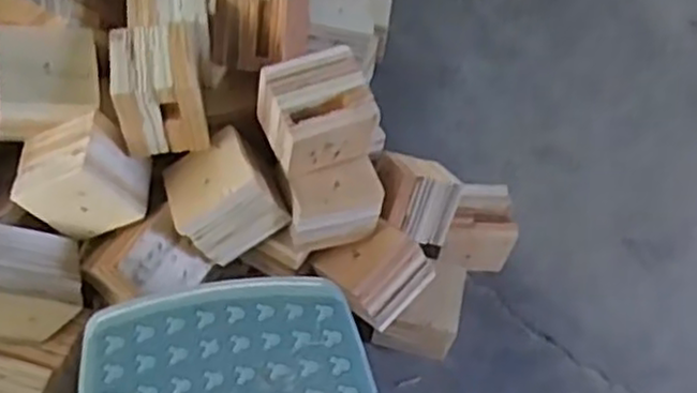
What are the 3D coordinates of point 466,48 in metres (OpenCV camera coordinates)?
(0.203, -0.254, 1.343)

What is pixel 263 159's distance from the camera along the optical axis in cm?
87.8

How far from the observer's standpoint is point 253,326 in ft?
2.07

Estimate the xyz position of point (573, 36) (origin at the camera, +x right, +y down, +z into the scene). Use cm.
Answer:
(39.6, -28.2, 138.4)

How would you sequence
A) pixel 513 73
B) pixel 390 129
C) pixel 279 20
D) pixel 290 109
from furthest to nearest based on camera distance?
pixel 513 73 > pixel 390 129 > pixel 279 20 > pixel 290 109

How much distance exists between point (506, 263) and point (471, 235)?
3.46 inches

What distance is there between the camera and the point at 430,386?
0.94 metres

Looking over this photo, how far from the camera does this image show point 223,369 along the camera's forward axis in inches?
23.89

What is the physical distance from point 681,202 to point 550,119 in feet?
0.77

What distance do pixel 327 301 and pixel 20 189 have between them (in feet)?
1.16

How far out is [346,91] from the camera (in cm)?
77.9

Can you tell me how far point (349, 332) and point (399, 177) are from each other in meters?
0.36

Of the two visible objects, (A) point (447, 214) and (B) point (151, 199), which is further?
(A) point (447, 214)

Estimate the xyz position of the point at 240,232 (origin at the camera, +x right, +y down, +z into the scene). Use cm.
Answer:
(-11.2, 3.8, 81.5)

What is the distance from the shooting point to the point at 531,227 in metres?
1.11

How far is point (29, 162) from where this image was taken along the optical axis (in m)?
0.81

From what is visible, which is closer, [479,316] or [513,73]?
[479,316]

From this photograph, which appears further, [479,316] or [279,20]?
[479,316]

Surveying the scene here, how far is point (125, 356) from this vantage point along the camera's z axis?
1.993 feet

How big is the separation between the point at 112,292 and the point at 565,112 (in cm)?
79.1

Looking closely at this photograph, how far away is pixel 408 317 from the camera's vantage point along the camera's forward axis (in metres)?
0.91

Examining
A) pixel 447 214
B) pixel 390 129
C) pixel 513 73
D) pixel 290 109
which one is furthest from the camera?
pixel 513 73

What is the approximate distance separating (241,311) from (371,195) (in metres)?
0.24
